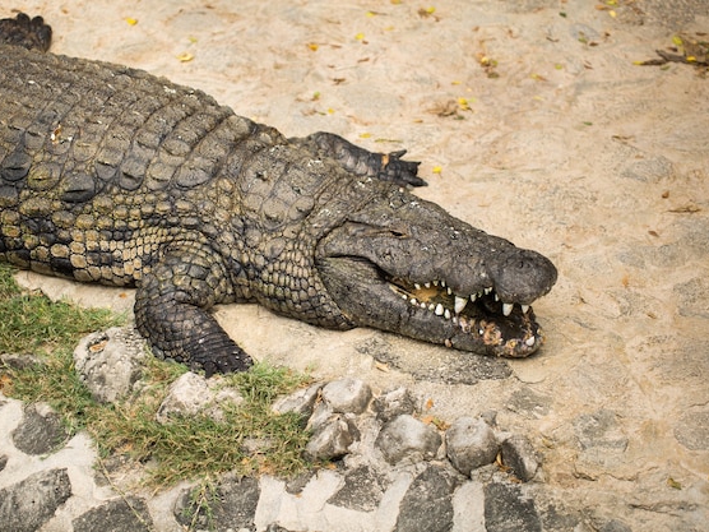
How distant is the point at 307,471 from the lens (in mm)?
4365

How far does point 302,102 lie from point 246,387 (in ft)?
10.3

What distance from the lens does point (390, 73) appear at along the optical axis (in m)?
7.60

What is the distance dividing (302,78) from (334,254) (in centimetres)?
277

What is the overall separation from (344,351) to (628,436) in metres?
1.61

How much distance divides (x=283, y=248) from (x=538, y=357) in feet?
5.26

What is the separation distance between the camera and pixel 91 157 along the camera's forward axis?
5.52 m

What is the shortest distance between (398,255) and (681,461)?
1.83m

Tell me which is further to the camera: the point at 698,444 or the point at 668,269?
the point at 668,269

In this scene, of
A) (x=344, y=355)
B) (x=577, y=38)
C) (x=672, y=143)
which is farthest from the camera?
(x=577, y=38)

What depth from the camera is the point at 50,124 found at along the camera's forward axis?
5651 mm

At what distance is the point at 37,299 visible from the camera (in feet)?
17.9

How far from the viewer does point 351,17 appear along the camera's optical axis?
825 centimetres

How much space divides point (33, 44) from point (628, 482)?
238 inches

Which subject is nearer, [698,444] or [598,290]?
[698,444]

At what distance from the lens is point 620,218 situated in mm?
6096

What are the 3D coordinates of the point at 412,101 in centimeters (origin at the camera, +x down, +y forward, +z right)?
(-135, 732, 48)

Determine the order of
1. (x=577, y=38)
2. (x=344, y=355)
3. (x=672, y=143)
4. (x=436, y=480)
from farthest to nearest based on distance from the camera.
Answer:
(x=577, y=38)
(x=672, y=143)
(x=344, y=355)
(x=436, y=480)

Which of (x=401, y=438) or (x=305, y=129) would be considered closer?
(x=401, y=438)

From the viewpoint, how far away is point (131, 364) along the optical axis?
486cm

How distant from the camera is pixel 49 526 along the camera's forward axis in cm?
423

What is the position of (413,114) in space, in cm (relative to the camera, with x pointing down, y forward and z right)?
(-123, 720, 48)

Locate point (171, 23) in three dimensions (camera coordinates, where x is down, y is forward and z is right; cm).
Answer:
(-219, 807, -165)
